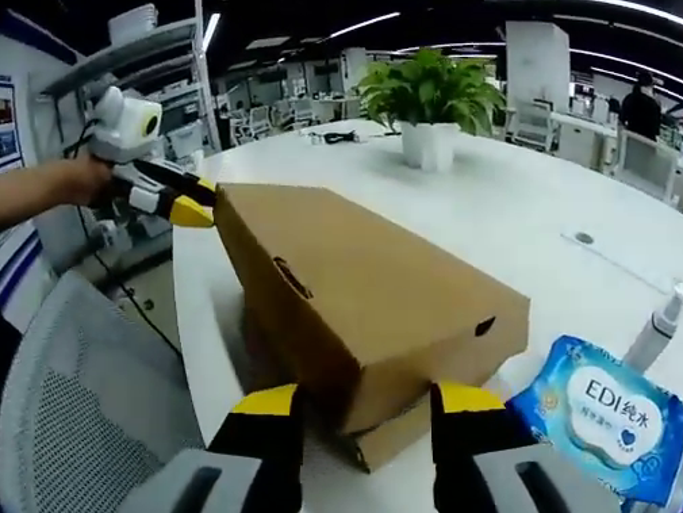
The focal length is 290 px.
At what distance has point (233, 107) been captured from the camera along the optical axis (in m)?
5.616

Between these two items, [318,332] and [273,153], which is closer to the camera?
[318,332]

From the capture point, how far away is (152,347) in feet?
0.868

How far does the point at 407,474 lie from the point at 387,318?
148 mm

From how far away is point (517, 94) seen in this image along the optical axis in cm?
392.0

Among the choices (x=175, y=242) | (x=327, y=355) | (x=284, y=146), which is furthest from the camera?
(x=284, y=146)

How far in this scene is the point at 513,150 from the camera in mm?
865

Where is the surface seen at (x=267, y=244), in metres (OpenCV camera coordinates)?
(-0.042, -0.007, 0.158)

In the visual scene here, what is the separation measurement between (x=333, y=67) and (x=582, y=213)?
6.795 m

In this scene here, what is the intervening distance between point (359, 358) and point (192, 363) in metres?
0.274

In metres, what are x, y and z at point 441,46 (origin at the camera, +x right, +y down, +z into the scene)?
(1.989, -4.479, 4.557)

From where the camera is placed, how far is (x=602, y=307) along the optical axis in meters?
0.242

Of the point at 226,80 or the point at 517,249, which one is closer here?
the point at 517,249

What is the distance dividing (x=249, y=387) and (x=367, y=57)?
22.755 feet

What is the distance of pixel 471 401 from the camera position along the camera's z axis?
0.083 m

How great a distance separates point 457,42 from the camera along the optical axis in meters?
4.308

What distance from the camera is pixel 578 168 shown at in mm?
697

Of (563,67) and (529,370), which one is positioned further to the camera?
(563,67)

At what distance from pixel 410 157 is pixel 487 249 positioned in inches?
16.89

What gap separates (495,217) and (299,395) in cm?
48.6

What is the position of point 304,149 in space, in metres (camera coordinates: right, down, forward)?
(-0.154, -0.434, 1.099)

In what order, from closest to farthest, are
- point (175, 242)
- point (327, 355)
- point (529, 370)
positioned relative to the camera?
point (327, 355)
point (529, 370)
point (175, 242)

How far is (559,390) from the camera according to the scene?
15.4 cm
